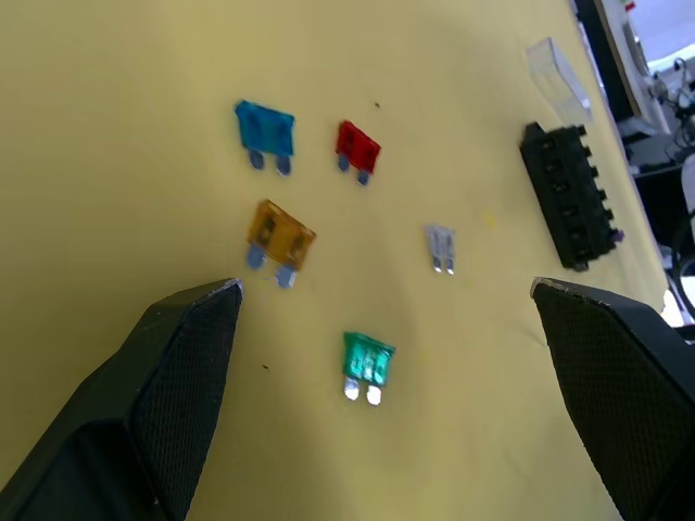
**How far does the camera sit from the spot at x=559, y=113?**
Approximately 0.388m.

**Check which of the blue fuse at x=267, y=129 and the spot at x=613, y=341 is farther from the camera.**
The blue fuse at x=267, y=129.

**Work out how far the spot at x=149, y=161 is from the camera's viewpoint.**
Approximately 0.101m.

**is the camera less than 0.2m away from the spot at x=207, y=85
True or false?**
True.

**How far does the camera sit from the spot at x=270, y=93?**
Approximately 0.135m.

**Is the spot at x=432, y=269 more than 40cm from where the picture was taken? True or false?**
False.

